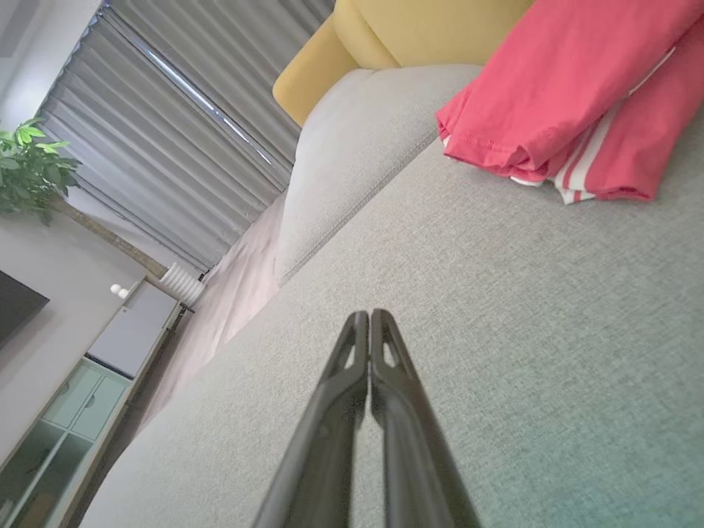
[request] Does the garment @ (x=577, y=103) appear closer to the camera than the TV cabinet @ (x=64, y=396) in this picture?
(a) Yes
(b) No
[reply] (a)
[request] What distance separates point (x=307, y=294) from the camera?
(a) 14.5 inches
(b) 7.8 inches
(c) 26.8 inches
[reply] (a)
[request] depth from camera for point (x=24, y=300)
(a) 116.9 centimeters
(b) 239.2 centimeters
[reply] (b)
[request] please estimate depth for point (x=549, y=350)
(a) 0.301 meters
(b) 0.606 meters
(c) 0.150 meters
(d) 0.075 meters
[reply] (c)
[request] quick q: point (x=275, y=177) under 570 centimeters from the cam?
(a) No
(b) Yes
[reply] (b)
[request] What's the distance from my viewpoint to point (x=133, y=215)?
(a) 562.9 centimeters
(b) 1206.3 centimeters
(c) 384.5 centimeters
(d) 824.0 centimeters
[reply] (c)
